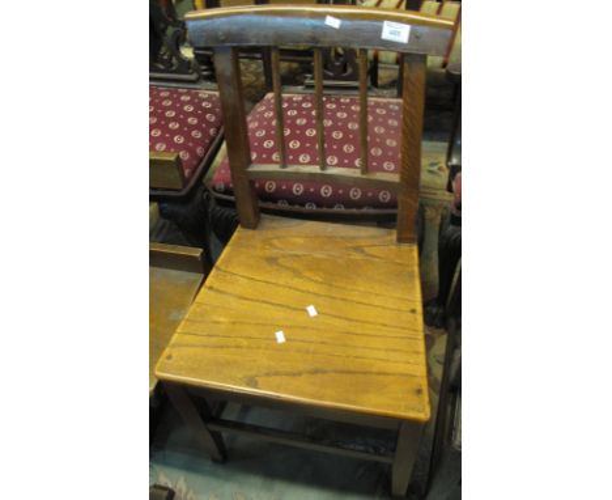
Need to know how long the curved top rail @ (x=317, y=26) is before moving on. Measure in mm. A rough figure will do. Answer: Physically, the curved top rail @ (x=317, y=26) is about 447 millimeters in length.
The wooden seat plank @ (x=321, y=344) is how far from the camera in mm? A rough figure will do. Answer: The wooden seat plank @ (x=321, y=344) lies at roughly 1172 millimeters from the camera.
What's the distance to the seat cushion @ (x=334, y=149) from the camera position in mm? A rough figure will do. Answer: Seen from the camera, the seat cushion @ (x=334, y=149) lies at a depth of 1478 millimeters.
Verify: width of the wooden seat plank @ (x=321, y=344) > 300 millimeters? Answer yes or no. Answer: yes
camera to the curved top rail @ (x=317, y=26) distance pls
Measure in mm. A rough figure will do. Answer: The curved top rail @ (x=317, y=26) is at a depth of 1105 millimeters.
